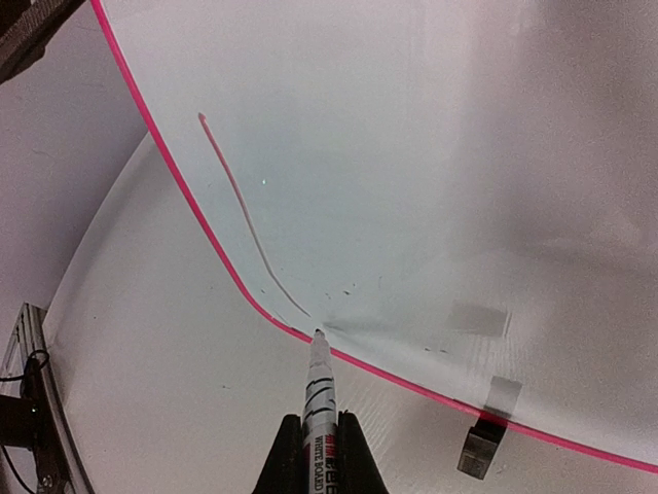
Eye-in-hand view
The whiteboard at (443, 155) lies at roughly 64mm from the camera.
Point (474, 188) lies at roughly 66mm from the camera.
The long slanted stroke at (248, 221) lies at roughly 128mm from the camera.
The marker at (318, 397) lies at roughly 100mm from the camera.
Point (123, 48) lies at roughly 96mm from the camera.
